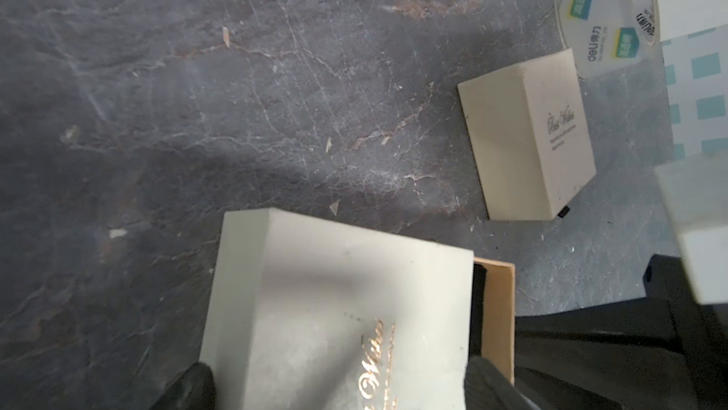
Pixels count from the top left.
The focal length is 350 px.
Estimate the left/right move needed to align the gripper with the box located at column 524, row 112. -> Probably 3.8 in to the right.
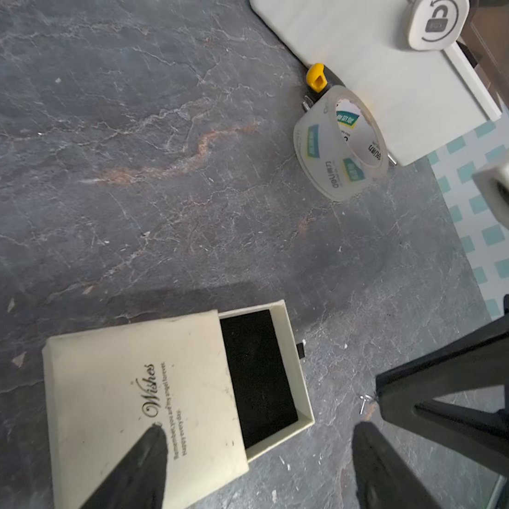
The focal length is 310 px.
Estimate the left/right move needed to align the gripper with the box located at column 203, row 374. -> Probably 1.1 in to the left.
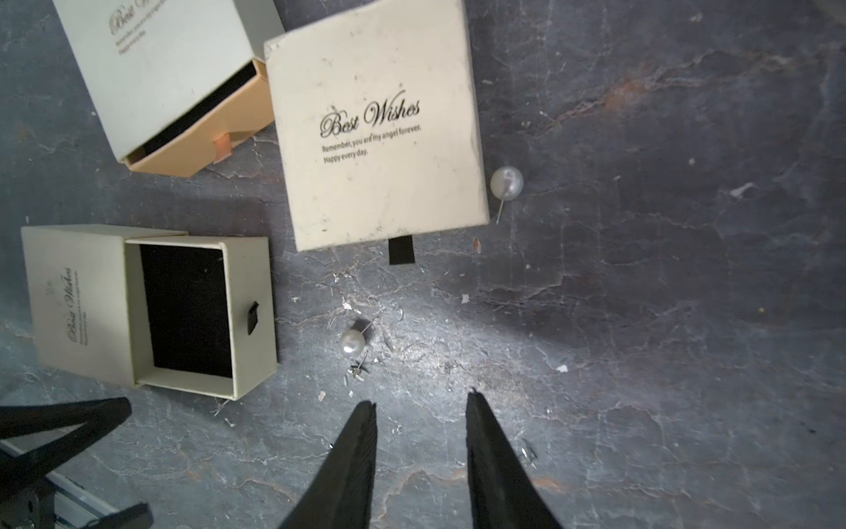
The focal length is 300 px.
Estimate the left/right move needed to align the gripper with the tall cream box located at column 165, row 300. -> Probably 6.3 in to the left.
